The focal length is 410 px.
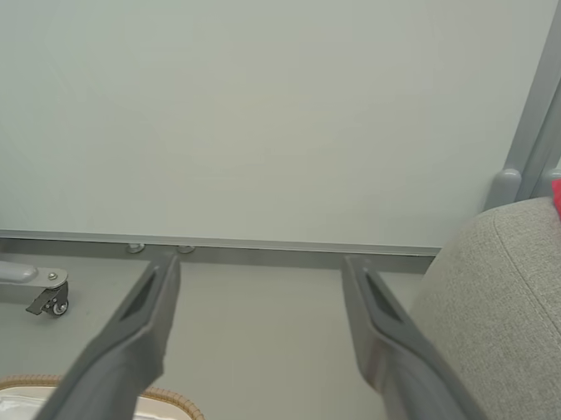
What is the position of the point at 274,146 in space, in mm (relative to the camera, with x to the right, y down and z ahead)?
(-10, -99, 649)

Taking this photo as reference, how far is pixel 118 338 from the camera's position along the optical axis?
0.075m

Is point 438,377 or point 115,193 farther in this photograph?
point 115,193

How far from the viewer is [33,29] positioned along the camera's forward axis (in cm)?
56.5

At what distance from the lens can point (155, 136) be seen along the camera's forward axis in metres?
0.649

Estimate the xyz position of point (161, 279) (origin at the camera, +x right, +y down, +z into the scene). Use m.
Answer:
(-0.028, 0.017, 0.094)

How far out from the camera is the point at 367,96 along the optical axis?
601 millimetres

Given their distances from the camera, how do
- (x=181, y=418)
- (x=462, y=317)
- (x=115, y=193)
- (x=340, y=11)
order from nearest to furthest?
(x=462, y=317) → (x=181, y=418) → (x=340, y=11) → (x=115, y=193)

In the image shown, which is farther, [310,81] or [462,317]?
[310,81]

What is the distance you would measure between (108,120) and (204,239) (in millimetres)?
268

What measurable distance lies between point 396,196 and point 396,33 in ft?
0.818

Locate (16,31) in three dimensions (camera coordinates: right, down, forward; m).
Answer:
(-0.384, -0.261, 0.566)

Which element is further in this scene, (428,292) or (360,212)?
(360,212)

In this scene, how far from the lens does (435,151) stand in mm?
638

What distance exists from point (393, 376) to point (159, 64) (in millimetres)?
599

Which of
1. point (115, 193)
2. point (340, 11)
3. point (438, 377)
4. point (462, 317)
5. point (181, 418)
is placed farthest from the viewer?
point (115, 193)

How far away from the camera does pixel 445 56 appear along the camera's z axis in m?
0.568

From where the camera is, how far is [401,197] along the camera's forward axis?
0.684 meters

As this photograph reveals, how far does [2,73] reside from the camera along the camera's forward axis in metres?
0.601

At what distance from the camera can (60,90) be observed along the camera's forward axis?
0.614m

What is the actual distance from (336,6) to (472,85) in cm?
21.6

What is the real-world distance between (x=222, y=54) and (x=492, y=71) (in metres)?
0.366

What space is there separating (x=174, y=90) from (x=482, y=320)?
1.641 ft
